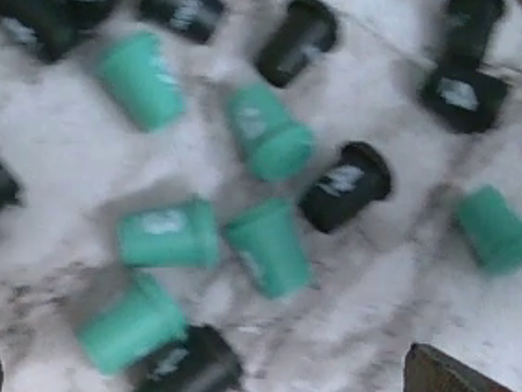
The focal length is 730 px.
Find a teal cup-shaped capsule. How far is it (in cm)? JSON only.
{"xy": [173, 235], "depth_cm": 32.2}
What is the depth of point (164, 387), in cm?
30.6
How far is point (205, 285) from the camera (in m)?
0.350
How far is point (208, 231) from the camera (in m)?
0.323
